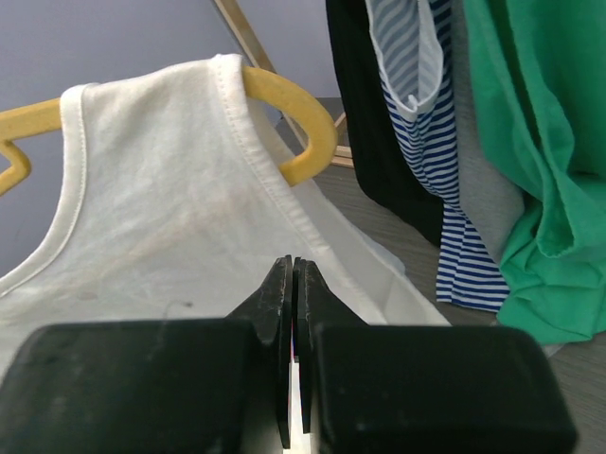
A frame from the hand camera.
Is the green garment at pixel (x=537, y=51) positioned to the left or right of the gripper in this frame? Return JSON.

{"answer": "right"}

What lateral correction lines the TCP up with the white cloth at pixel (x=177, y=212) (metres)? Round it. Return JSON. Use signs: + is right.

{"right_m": -0.06}

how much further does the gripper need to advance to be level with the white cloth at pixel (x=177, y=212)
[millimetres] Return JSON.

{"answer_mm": 41}

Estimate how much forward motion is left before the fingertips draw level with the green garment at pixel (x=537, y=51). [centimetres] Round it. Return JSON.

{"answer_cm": 10}

